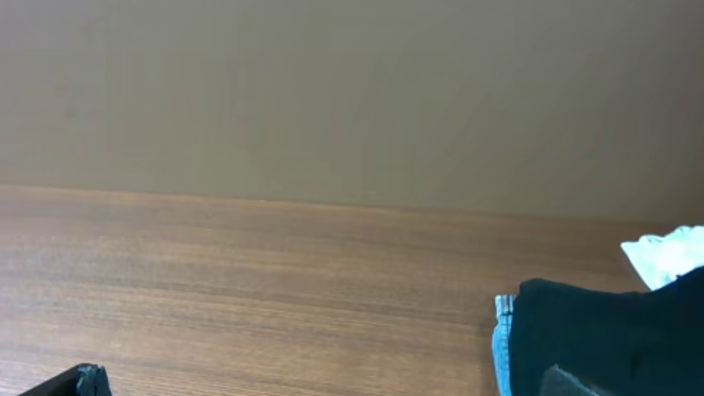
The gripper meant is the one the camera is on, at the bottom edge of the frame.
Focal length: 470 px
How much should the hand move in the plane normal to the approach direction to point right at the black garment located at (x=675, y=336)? right by 0.277 meters and down by 0.168 meters
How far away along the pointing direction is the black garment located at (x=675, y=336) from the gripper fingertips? about 0.226 meters
